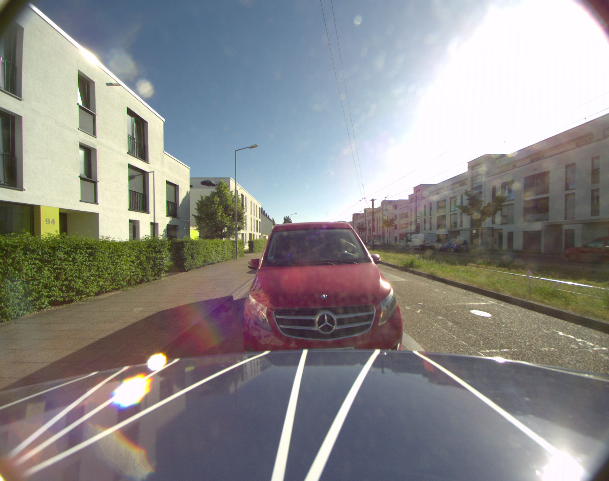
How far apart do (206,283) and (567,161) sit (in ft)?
108

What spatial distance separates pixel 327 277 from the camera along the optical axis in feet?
9.43

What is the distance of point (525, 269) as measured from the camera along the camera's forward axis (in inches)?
429

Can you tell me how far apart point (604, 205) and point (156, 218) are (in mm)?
34542

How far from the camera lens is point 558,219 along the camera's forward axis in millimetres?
21309

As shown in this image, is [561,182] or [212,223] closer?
[212,223]

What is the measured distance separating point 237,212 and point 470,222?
33.7m

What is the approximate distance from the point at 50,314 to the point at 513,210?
1483 inches

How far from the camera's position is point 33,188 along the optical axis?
7.01 meters

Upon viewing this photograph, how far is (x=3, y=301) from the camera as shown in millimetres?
3707

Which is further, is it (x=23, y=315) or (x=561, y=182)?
(x=561, y=182)

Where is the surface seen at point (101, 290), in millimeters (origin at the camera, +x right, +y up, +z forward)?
(-5328, -1231, 5574)

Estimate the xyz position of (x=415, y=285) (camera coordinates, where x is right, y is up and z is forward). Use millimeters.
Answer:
(3738, -1447, 7280)

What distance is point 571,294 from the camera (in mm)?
6175

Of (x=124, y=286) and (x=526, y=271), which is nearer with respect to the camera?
(x=124, y=286)

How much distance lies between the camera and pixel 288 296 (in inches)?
95.1

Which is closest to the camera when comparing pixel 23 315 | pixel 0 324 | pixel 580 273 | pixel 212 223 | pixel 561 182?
pixel 0 324

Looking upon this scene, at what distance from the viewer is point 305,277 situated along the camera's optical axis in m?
2.76

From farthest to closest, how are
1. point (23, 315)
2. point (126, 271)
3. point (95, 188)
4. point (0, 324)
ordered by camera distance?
point (95, 188)
point (126, 271)
point (23, 315)
point (0, 324)

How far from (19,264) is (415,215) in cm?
5344

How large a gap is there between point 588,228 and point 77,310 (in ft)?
113

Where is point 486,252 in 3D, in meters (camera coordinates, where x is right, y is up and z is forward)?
(19.10, -1.02, 22.54)

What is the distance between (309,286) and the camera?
8.33ft
